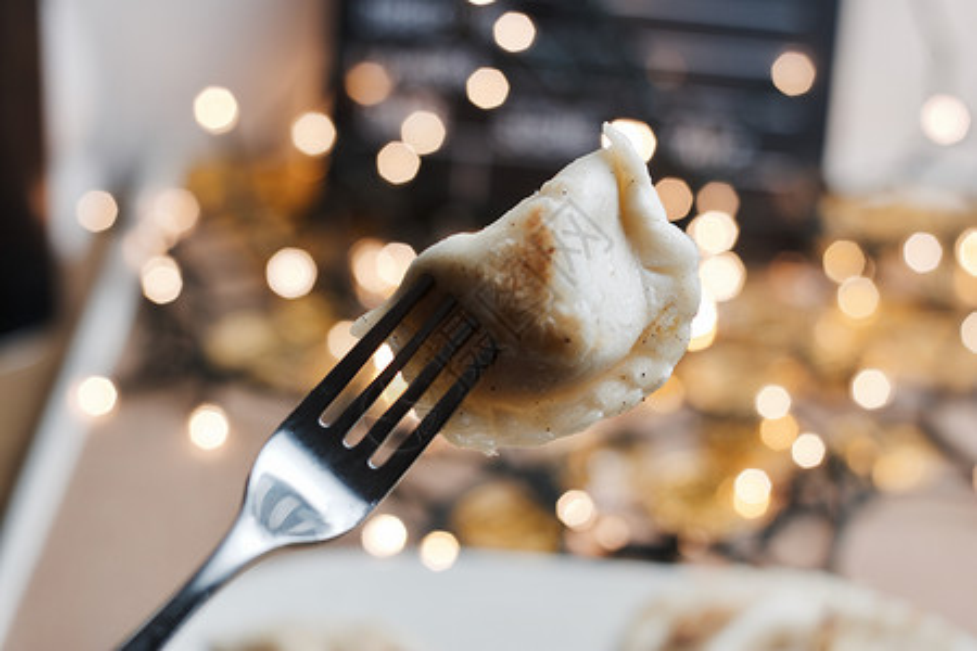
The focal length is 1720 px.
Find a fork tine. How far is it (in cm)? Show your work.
Location: (359, 354)
Opposite edges: (287, 424), (430, 278)
Size in pixels = √((430 − 287)² + (424 − 278)²) = 204 px
True size ≈ 3.9 cm
Depth = focal length × true size / size in pixels = 1720 × 3.9 / 204 = 32.9 cm
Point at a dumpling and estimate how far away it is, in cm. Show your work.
Location: (572, 300)
Opposite edges: (489, 448), (641, 161)
Size in pixels = √((641 − 489)² + (448 − 161)²) = 325 px
True size ≈ 6.3 cm
Depth = focal length × true size / size in pixels = 1720 × 6.3 / 325 = 33.3 cm
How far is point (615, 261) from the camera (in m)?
0.339
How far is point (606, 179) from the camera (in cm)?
33.9
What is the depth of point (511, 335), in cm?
32.9
